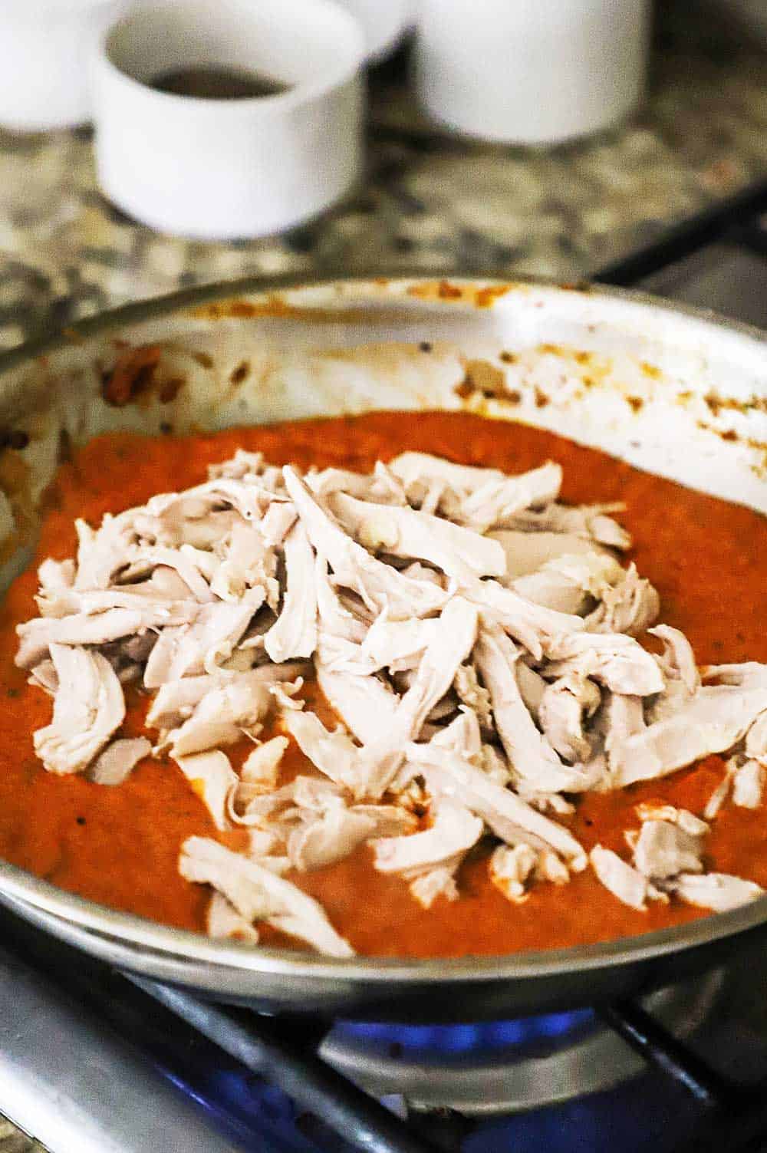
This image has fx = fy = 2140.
Range to the gas stove burner? Tell me briefly.
In this image, the depth of the gas stove burner is roughly 579 mm.
What's the physical length of the shredded chicken @ (x=260, y=895)? Tell me briefly.
Physically, the shredded chicken @ (x=260, y=895) is about 51 mm in length.
what depth is the shredded chicken @ (x=260, y=895) at
Tell me briefly.
From where the picture was taken, the shredded chicken @ (x=260, y=895) is about 545 mm away.
